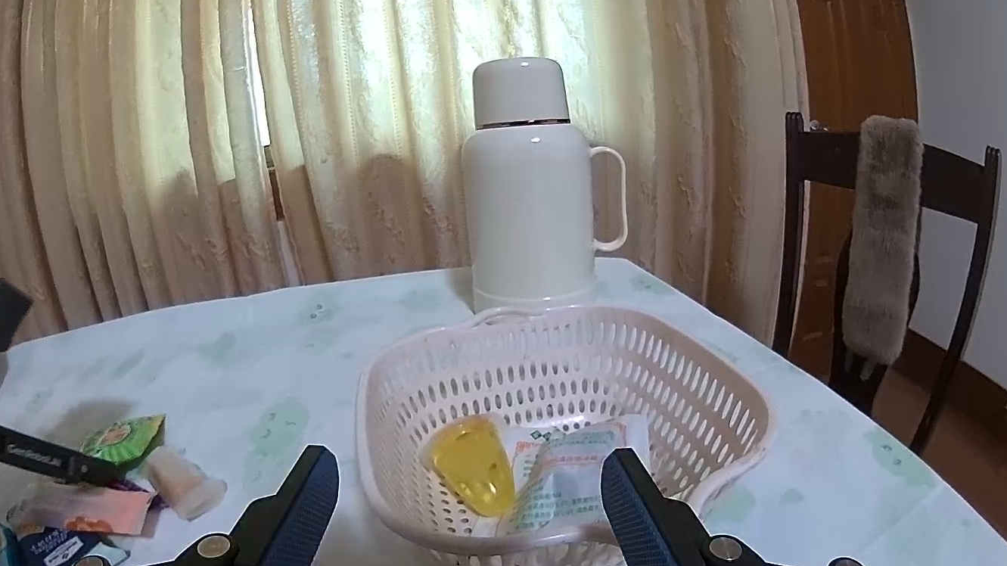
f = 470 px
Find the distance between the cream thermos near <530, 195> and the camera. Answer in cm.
38.3
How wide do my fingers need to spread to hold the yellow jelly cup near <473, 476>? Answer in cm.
3.4
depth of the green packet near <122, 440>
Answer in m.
0.276
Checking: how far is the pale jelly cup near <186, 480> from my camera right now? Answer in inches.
9.2
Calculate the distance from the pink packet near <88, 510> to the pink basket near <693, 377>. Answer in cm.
34.8
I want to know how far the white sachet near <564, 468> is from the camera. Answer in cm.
20.7
